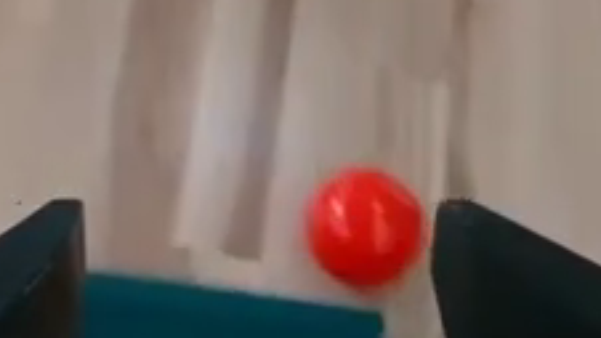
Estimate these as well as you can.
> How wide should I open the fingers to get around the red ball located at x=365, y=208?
Close to 5.4 cm.
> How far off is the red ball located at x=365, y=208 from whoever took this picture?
I'd estimate 40.5 cm.
